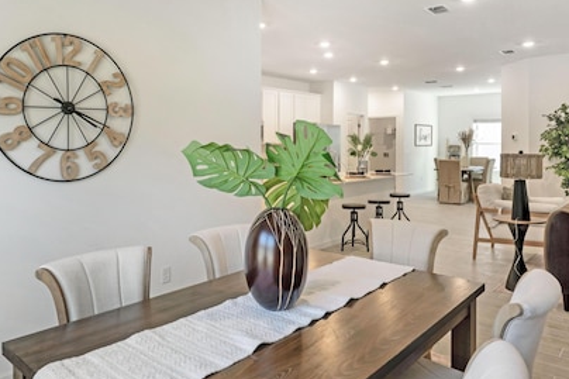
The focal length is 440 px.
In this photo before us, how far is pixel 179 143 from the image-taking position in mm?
3318

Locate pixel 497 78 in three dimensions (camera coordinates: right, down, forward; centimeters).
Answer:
(430, -227, 889)

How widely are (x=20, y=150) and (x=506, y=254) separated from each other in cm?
555

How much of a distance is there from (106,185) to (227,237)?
102 centimetres

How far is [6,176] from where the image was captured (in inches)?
94.5

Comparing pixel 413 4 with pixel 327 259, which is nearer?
pixel 327 259

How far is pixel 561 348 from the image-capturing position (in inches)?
125

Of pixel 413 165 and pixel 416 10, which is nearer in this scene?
pixel 416 10

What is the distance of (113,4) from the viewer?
2796mm

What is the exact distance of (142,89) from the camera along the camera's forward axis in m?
3.03

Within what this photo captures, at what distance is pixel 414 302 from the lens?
5.97 ft

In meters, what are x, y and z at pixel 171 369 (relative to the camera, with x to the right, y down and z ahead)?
(-0.31, 0.49, 1.25)

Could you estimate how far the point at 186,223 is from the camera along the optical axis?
3.42 meters

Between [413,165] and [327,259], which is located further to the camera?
[413,165]

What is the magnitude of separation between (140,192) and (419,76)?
276 inches

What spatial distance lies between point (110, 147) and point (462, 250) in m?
4.75

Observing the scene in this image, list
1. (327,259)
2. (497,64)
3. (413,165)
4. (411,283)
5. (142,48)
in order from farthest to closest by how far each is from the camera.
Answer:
(413,165) > (497,64) > (142,48) > (327,259) > (411,283)

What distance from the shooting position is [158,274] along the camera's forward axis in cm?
326

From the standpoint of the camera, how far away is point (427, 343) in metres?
1.59

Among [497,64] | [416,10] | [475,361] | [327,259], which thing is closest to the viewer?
[475,361]

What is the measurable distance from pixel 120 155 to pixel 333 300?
1.85 meters

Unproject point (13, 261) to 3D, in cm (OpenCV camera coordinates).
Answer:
(-153, 40, 246)

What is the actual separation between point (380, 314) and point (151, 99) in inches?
87.7
